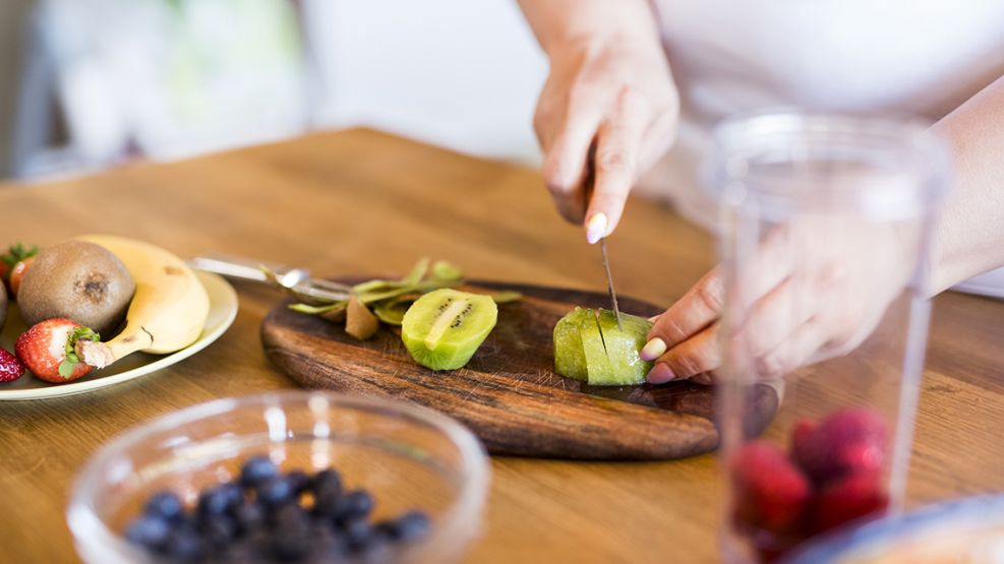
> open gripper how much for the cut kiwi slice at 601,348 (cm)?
~4.9 cm
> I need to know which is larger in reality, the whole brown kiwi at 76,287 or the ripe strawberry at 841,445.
The whole brown kiwi
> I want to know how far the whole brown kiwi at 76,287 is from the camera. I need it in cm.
~80.1 cm
